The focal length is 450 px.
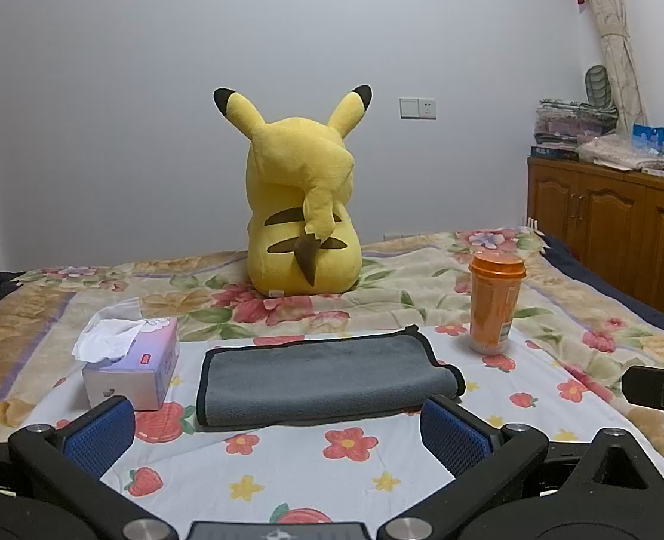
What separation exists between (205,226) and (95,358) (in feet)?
4.797

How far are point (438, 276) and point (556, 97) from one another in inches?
64.27

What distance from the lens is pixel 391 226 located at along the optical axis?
202.5 cm

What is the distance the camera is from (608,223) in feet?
5.004

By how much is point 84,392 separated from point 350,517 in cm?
37.4

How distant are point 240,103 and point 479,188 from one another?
4.701 feet

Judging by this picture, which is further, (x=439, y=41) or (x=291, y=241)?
(x=439, y=41)

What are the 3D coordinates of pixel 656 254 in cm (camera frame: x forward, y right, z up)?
(127.0, 116.3, 7.6)

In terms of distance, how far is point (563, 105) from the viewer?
1741 millimetres

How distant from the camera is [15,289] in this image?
2.714 ft

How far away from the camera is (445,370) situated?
0.508 meters

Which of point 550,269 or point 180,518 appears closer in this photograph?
point 180,518

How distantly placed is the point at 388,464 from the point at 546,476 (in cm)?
33.6

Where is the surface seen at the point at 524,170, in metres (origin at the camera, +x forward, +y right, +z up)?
(2.059, 0.978, 0.505)

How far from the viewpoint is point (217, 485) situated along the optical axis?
35.8 centimetres

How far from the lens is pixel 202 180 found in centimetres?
179.9

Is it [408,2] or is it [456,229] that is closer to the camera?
[408,2]

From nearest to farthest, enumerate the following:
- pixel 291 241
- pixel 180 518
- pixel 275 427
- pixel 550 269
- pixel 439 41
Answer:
pixel 180 518
pixel 275 427
pixel 291 241
pixel 550 269
pixel 439 41

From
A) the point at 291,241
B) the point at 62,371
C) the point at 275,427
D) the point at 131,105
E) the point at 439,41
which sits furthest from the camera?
the point at 439,41

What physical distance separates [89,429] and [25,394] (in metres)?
0.546

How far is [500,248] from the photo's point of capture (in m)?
1.199

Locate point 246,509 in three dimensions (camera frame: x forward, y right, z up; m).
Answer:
(0.333, -0.069, -0.202)

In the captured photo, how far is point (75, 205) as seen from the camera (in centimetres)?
171.0
